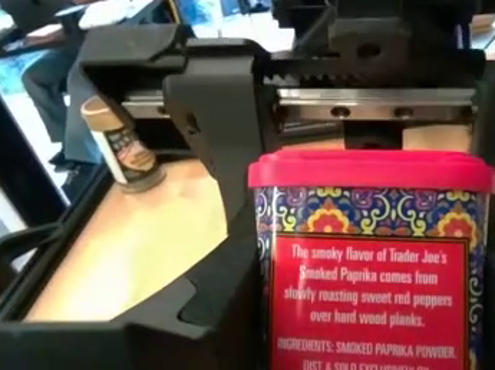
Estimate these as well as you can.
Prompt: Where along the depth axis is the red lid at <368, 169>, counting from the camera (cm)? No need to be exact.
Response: 8

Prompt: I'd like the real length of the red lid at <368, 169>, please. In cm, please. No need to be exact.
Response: 4

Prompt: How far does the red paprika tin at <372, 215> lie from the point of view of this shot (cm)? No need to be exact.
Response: 8

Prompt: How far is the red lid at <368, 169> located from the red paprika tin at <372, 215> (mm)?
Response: 8

